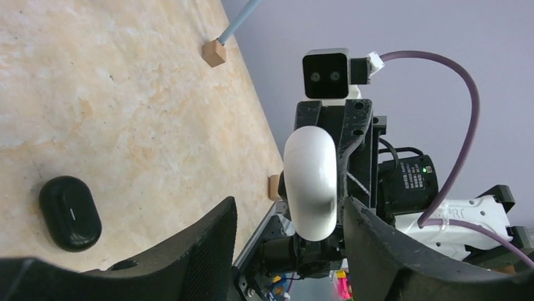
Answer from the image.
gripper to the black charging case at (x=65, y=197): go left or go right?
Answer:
To grasp the black charging case at (x=65, y=197), the jaws have to slide left.
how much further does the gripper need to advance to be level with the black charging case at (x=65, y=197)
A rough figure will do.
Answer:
In the gripper's forward direction, the gap from the tips to the black charging case at (x=65, y=197) measures 0.07 m.
